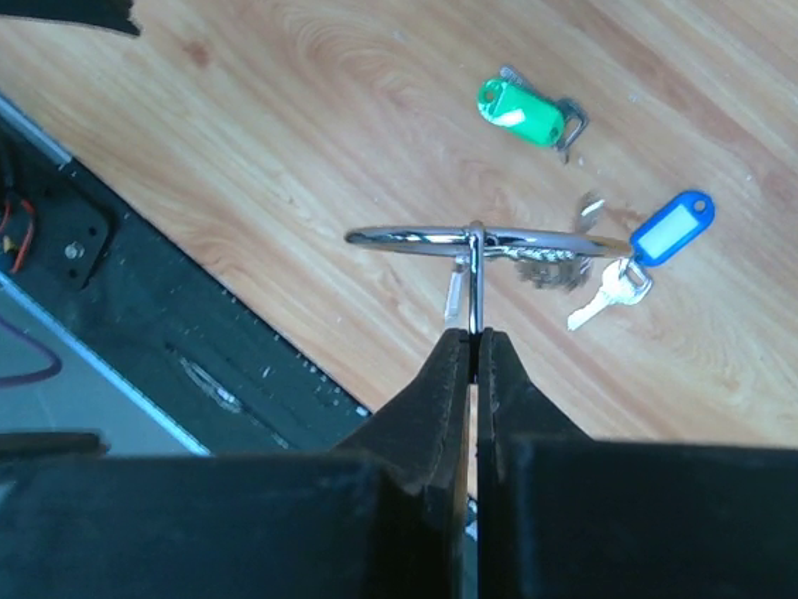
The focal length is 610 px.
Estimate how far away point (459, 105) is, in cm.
32.4
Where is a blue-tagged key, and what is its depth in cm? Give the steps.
Pixel: (684, 218)
Endpoints: (634, 258), (709, 198)
Size in pixels = √((709 − 634)² + (258 − 198)²) = 96 px
Real size ≈ 4.8 cm
Distance = focal length × real size ÷ size in pixels = 610 × 4.8 ÷ 96 = 30.5 cm
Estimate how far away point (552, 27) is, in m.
0.300
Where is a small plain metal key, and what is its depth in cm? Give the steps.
Pixel: (626, 283)
Endpoints: (581, 325), (639, 267)
Size in pixels = √((639 − 581)² + (325 − 267)²) = 82 px
Real size ≈ 4.6 cm
Distance = focal length × real size ÷ size in pixels = 610 × 4.6 ÷ 82 = 34.2 cm
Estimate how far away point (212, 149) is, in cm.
37.1
